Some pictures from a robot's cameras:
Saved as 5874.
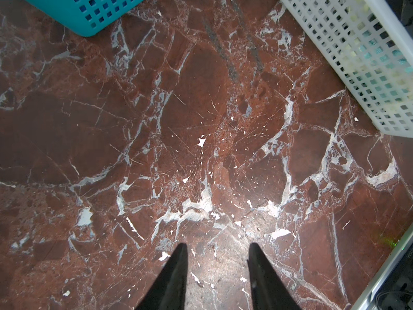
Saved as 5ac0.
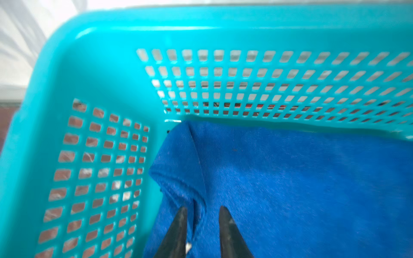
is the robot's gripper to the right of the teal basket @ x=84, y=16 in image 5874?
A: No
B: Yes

B

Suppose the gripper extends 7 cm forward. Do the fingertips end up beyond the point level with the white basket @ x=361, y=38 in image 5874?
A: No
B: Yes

A

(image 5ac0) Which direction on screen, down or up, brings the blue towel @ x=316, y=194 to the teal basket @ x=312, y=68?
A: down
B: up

B

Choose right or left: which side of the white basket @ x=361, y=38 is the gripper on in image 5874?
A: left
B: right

A

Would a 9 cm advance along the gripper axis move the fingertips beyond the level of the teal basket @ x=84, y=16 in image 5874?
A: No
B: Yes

A

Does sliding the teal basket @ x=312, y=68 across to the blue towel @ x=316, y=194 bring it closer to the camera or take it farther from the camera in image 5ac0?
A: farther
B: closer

A

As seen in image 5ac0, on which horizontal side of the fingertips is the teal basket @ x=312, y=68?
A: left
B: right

B

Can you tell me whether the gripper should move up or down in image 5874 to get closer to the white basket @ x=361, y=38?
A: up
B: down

A

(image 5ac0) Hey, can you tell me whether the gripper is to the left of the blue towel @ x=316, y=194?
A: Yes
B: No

A

